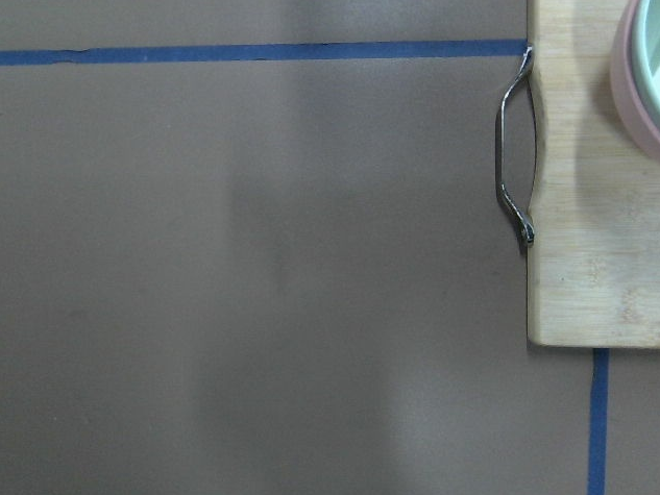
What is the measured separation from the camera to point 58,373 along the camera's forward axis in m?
0.325

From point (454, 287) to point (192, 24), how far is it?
9.45 inches

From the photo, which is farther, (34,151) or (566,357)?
(34,151)

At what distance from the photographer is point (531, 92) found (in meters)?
0.290

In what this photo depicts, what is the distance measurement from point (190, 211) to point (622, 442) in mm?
305

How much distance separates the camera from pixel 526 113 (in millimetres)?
294

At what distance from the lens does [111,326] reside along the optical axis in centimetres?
32.1

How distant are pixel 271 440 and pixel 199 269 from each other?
0.394ft

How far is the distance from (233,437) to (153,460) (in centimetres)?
5.7

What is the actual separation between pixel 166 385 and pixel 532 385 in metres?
0.233

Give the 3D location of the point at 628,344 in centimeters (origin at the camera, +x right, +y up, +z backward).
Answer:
(17.1, -5.6, -27.4)

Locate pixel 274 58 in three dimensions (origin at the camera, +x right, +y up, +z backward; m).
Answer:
(-0.036, 0.122, -0.310)

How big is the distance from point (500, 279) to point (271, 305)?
145 millimetres

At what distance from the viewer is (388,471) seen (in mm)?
304

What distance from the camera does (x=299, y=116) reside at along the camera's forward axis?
30.8 centimetres

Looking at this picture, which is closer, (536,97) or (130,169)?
(536,97)

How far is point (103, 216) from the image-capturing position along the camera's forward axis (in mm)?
321

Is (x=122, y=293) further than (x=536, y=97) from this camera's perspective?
Yes

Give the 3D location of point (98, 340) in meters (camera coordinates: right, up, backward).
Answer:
(-0.155, -0.062, -0.322)

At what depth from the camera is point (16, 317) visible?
1.074 feet

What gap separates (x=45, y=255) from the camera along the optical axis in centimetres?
32.5
